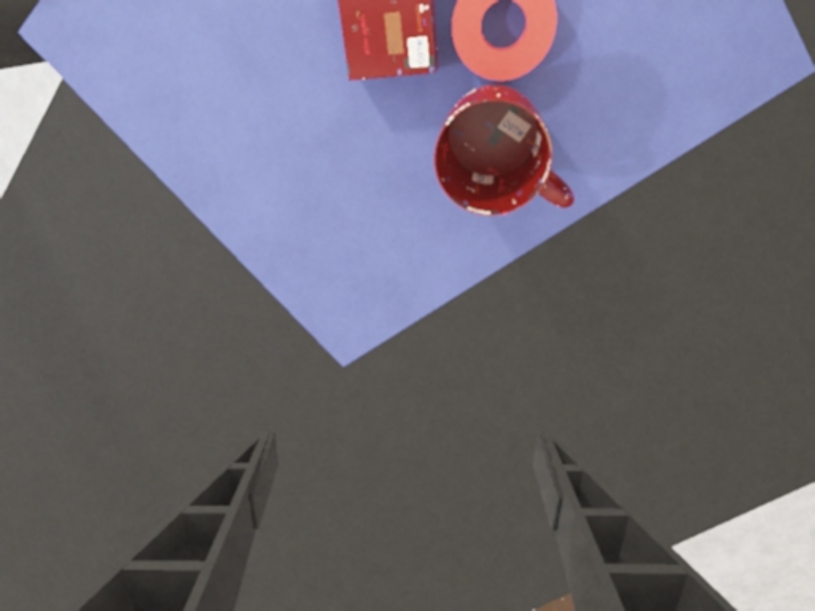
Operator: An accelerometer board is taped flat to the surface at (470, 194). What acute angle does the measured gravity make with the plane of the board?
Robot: 1 deg.
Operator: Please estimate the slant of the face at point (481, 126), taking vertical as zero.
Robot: 90 deg.
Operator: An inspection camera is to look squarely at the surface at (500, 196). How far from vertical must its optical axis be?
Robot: 88 deg.
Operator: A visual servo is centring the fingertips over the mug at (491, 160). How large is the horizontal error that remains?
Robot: 0.03m.
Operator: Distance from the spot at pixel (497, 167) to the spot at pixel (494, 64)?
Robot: 0.08m.
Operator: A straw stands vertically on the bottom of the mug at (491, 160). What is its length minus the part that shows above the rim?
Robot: 0.08m.
